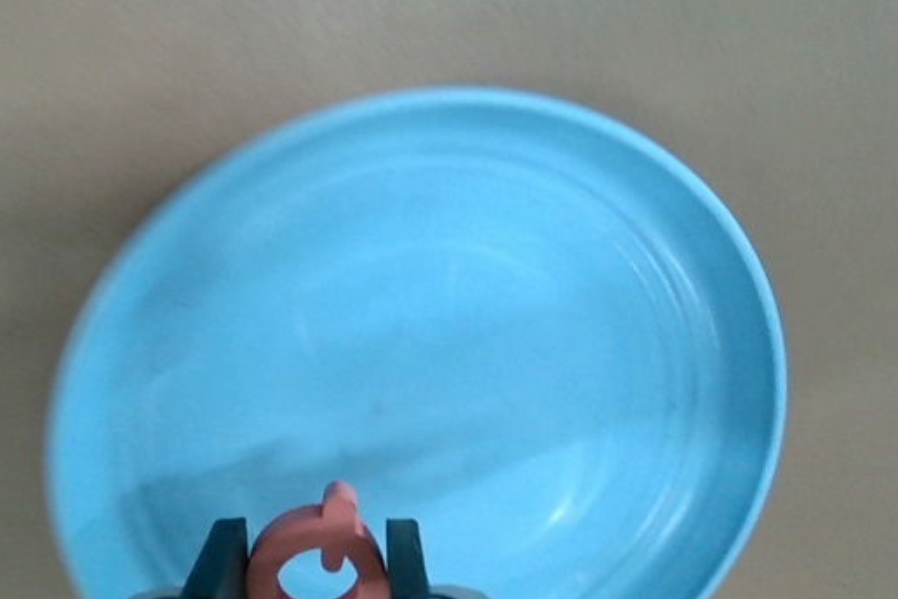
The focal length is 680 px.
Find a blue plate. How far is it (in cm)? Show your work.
Pixel: (469, 303)
Opposite edges: (70, 341), (786, 384)
Apparent span = √((786 - 70)² + (384 - 341)²) = 717 px
Actual span ≈ 18.5 cm
Distance = focal length · actual span / apparent span = 680 · 18.5 / 717 = 17.5 cm
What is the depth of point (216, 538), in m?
0.147
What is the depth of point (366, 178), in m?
0.167
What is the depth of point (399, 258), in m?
0.178
